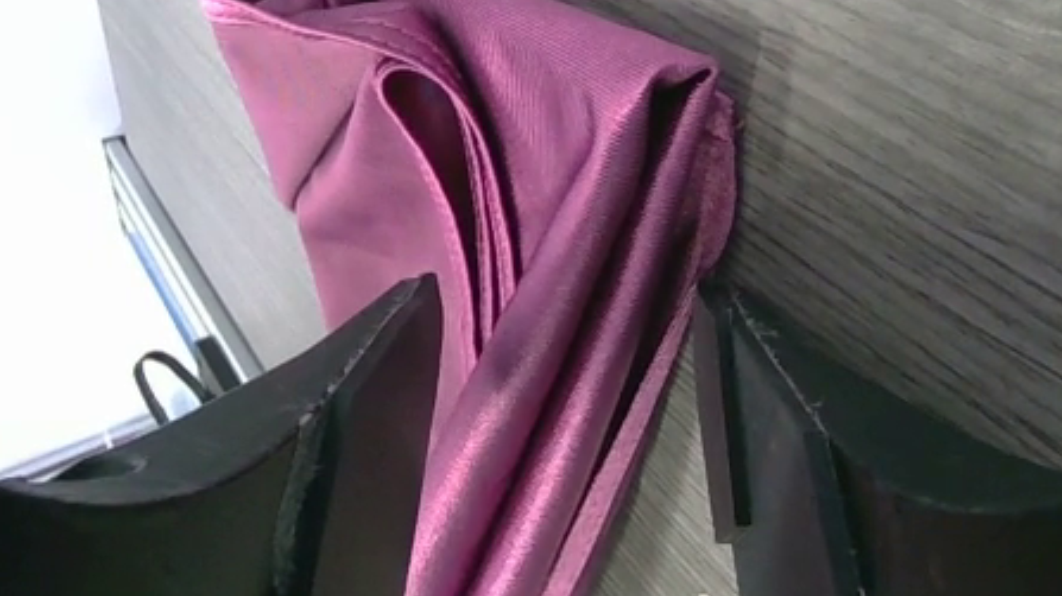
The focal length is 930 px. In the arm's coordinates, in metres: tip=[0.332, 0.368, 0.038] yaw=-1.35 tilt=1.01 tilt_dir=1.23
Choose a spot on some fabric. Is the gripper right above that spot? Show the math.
Fabric: at (469, 131)
Going straight down, the gripper lands at: (568, 303)
Error right in the picture ≈ -0.035 m
Error up in the picture ≈ 0.018 m
Picture right, in the arm's axes = (cos(yaw), sin(yaw)) = (cos(-1.35), sin(-1.35)) = (0.219, -0.976)
Picture up, in the arm's axes = (-sin(yaw), cos(yaw)) = (0.976, 0.219)
Move = error right · picture right + error up · picture up = -0.035 · (0.219, -0.976) + 0.018 · (0.976, 0.219) = (0.010, 0.038) m
Goal = tip + move = (0.332, 0.368) + (0.010, 0.038) = (0.342, 0.406) m
Distance to move = √(0.010² + 0.038²) = 0.039 m
Lined up (within 0.02 m)? 0.039 ≥ 0.02, so no
